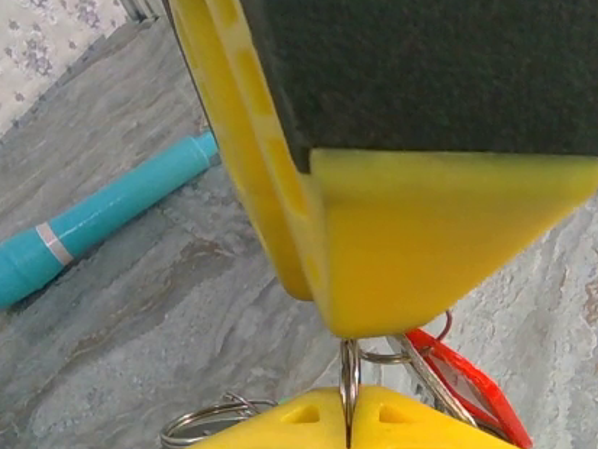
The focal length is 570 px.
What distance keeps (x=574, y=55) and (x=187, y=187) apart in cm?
45.2

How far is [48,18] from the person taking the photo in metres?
0.748

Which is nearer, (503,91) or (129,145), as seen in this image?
(503,91)

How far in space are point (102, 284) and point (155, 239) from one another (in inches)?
2.02

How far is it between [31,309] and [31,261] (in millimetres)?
40

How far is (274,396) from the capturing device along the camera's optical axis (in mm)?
322

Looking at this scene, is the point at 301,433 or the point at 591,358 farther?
the point at 591,358

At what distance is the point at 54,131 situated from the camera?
0.647 m

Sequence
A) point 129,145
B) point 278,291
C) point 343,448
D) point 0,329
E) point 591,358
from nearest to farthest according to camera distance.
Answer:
point 343,448
point 591,358
point 278,291
point 0,329
point 129,145

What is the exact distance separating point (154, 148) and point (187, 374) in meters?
0.264

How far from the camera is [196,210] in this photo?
460 millimetres

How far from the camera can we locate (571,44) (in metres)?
0.051

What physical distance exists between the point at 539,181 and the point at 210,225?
0.396 metres

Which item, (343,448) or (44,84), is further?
(44,84)

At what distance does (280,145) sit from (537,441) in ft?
0.805

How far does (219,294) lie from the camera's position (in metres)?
0.390

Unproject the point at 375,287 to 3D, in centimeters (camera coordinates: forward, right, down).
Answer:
(7.0, 0.9, 0.8)

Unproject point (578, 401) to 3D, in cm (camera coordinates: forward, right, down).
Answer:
(26.1, 13.2, 8.4)

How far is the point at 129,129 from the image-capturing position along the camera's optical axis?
59.1 cm

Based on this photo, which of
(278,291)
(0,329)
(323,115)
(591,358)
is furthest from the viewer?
(0,329)

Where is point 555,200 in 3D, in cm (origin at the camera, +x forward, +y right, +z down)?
(5.9, 2.7, -0.3)

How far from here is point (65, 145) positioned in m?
0.615

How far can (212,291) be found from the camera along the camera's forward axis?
0.393 metres
